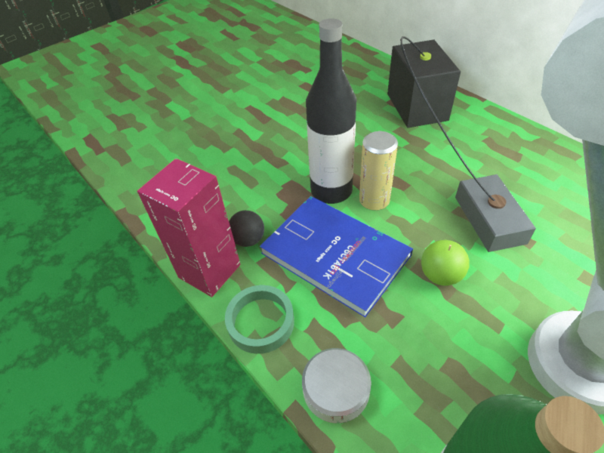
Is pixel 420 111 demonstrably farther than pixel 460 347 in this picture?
Yes

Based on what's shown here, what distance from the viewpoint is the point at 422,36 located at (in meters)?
0.993

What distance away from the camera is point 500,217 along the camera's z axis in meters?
0.687

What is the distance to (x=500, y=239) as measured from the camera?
675 millimetres

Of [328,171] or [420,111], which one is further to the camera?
[420,111]

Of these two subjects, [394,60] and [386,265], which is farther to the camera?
[394,60]

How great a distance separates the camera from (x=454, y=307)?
639mm

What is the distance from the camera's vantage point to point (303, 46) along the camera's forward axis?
45.00 inches

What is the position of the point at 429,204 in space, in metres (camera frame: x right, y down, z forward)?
(0.220, -0.038, 0.770)

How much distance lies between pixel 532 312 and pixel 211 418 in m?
0.922

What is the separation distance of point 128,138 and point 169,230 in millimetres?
445

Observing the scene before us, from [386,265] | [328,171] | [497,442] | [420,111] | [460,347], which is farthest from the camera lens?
[420,111]

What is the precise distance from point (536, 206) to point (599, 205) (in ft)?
1.308

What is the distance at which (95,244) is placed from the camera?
164.8 centimetres

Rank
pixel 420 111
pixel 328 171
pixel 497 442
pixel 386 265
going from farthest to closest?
pixel 420 111, pixel 328 171, pixel 386 265, pixel 497 442

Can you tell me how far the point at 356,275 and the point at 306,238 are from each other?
0.344ft

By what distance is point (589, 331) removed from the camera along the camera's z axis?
17.82 inches

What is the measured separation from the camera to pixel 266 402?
1.244 m

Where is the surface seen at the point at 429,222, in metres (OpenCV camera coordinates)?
(0.214, -0.007, 0.744)

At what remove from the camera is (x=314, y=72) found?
106.2 centimetres

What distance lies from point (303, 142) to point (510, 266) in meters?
0.445

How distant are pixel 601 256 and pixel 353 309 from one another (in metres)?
0.320

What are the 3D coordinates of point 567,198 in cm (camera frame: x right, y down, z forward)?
(45.3, -4.7, 76.0)
